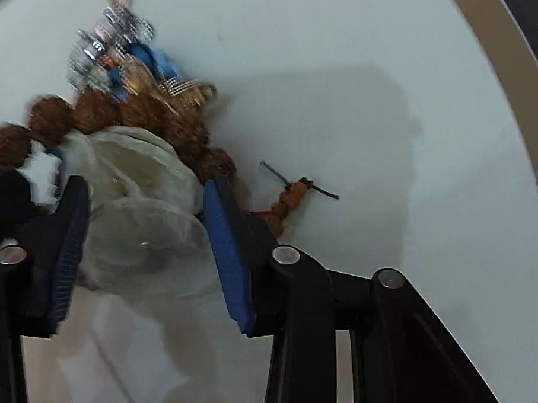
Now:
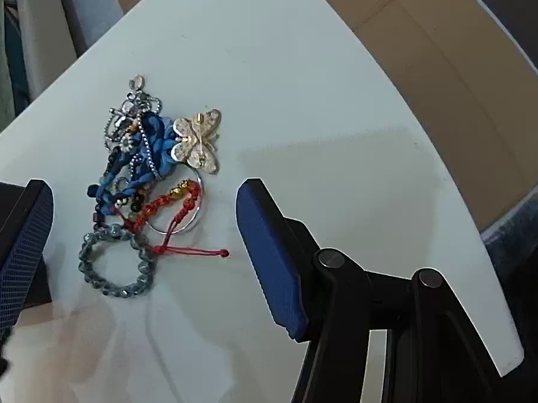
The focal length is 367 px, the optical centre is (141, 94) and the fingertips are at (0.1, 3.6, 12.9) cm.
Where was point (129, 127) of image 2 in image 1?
[105, 59]
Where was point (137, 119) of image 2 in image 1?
[116, 49]
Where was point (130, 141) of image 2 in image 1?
[106, 79]
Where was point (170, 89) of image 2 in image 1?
[167, 14]
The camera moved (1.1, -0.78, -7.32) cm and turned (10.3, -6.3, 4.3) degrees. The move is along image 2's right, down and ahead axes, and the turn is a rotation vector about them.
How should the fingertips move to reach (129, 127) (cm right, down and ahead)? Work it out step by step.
Match in image 1: (105, 59)
Lens distortion: small
Corrected for the turn = (105, 59) rotated by (-10.3, 6.3, -4.3) degrees = (146, 126)
Shift in x = 146 - 129 = 17 px
Pixels from centre = 146 - 141 = 5 px
Depth = (focal length · move right - pixels from centre · move ahead) / shift = (367 · 1.1 - 5 · (-7.32)) / 17 = (403.7 - (-36.6)) / 17 = 440.3 / 17 = 25.9 cm
Right of the camera = (x - centre x) · depth / focal length = (129 - 141) · 25.9 / 367 = -0.8 cm
Down from the camera = (y - centre y) · depth / focal length = (127 - 94) · 25.9 / 367 = 2.3 cm
From the fingertips = (right, down, depth) - fingertips = (-0.8, 2.3, 25.9) - (0.1, 3.6, 12.9) = (-0.9, -1.3, 13.0) cm
Between the fingers? no
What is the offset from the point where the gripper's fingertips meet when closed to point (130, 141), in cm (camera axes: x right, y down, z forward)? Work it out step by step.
Match in image 1: (106, 79)
Lens distortion: small
Corrected for the turn = (106, 79) rotated by (-10.3, 6.3, -4.3) degrees = (148, 146)
Shift in x = 148 - 130 = 18 px
Pixels from centre = 148 - 141 = 7 px
Depth = (focal length · move right - pixels from centre · move ahead) / shift = (367 · 1.1 - 7 · (-7.32)) / 18 = (403.7 - (-51.24)) / 18 = 454.94 / 18 = 25.3 cm
Right of the camera = (x - centre x) · depth / focal length = (130 - 141) · 25.3 / 367 = -0.8 cm
Down from the camera = (y - centre y) · depth / focal length = (141 - 94) · 25.3 / 367 = 3.2 cm
From the fingertips = (right, down, depth) - fingertips = (-0.8, 3.2, 25.3) - (0.1, 3.6, 12.9) = (-0.9, -0.4, 12.4) cm
Between the fingers? no
